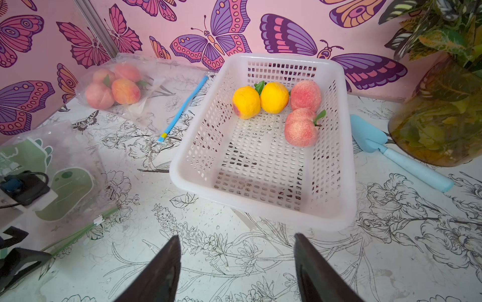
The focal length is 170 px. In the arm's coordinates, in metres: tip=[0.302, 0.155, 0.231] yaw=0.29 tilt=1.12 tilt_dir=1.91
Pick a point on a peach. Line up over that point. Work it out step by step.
Peach: pixel (305, 91)
Going straight down, the gripper lands at: (251, 272)
Error right in the image ≈ 0.134 m
Error up in the image ≈ 0.303 m
Image right, in the arm's axes = (cos(yaw), sin(yaw)) = (cos(0.29), sin(0.29)) = (0.958, 0.286)
Image up, in the arm's axes = (-sin(yaw), cos(yaw)) = (-0.286, 0.958)
Move = error right * image right + error up * image up = 0.134 * (0.958, 0.286) + 0.303 * (-0.286, 0.958) = (0.042, 0.329) m
Target = tip + move = (0.302, 0.155) + (0.042, 0.329) = (0.344, 0.484) m
Distance to move = sqrt(0.042^2 + 0.329^2) = 0.332 m
Already lined up (within 0.02 m)? 0.332 >= 0.02, so no
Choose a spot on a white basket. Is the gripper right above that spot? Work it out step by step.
White basket: pixel (236, 162)
Going straight down, the gripper lands at: (251, 272)
Error right in the image ≈ -0.025 m
Error up in the image ≈ 0.187 m
Image right, in the arm's axes = (cos(yaw), sin(yaw)) = (cos(0.29), sin(0.29)) = (0.958, 0.286)
Image up, in the arm's axes = (-sin(yaw), cos(yaw)) = (-0.286, 0.958)
Move = error right * image right + error up * image up = -0.025 * (0.958, 0.286) + 0.187 * (-0.286, 0.958) = (-0.077, 0.172) m
Target = tip + move = (0.302, 0.155) + (-0.077, 0.172) = (0.225, 0.327) m
Distance to move = sqrt((-0.077)^2 + 0.172^2) = 0.188 m
Lined up (within 0.02 m)? 0.188 >= 0.02, so no
